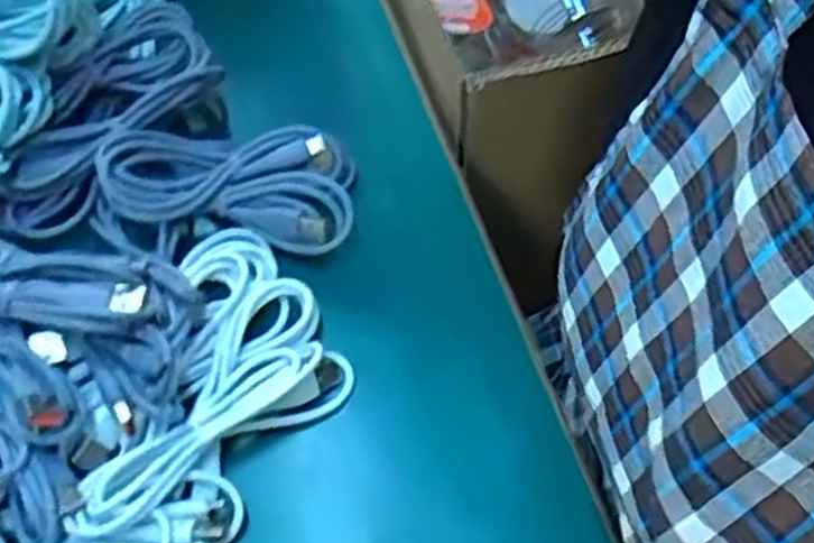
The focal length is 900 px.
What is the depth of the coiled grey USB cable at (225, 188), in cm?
40.1
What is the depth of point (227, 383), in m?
0.363
